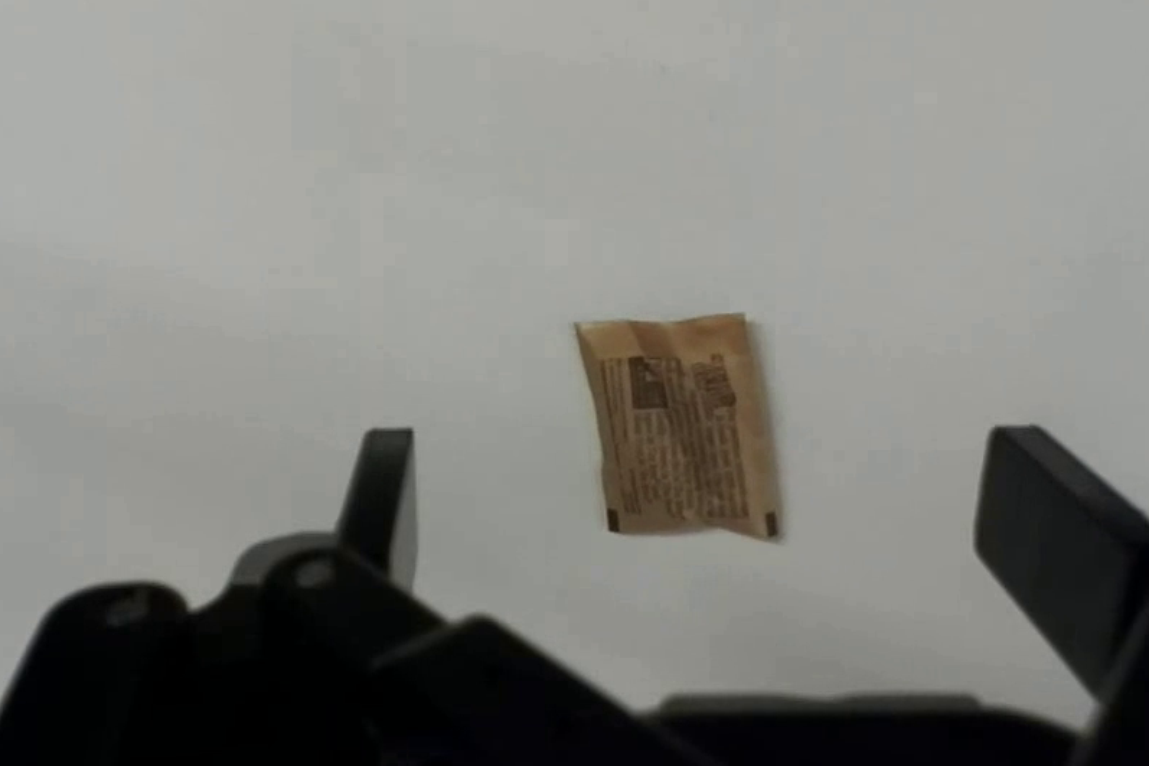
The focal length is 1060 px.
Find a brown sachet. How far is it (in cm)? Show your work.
Position in the image: (675, 375)
Endpoints: (665, 323), (694, 528)
Size in pixels = √((694 - 665)² + (528 - 323)²) = 207 px
Real size ≈ 5.8 cm
Depth = focal length × real size / size in pixels = 1060 × 5.8 / 207 = 29.7 cm
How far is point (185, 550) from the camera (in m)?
0.378
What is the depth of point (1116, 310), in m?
0.235
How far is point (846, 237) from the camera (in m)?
0.253
